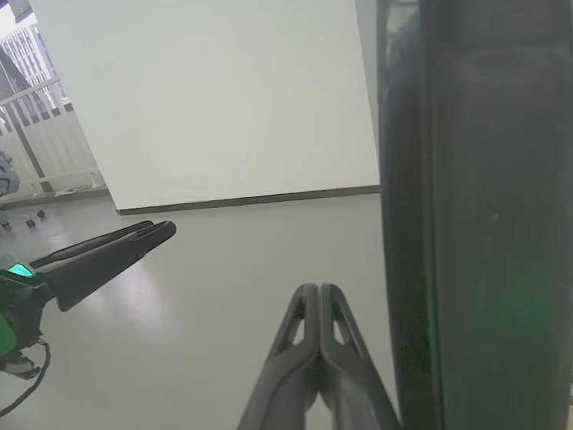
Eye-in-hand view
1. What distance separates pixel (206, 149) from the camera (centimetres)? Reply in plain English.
The camera sees pixel (206, 149) at a depth of 215.0 centimetres.
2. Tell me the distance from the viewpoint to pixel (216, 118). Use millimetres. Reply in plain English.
The estimated depth of pixel (216, 118) from the camera is 2065 millimetres.
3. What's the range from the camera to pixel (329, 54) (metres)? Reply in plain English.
Pixel (329, 54) appears at a camera distance of 1.698 metres.
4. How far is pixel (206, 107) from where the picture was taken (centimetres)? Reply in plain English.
Pixel (206, 107) lies at roughly 205.6 centimetres from the camera.
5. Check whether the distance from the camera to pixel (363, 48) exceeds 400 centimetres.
No
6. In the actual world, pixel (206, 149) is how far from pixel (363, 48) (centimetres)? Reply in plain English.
The vector from pixel (206, 149) to pixel (363, 48) has a length of 98.1 centimetres.
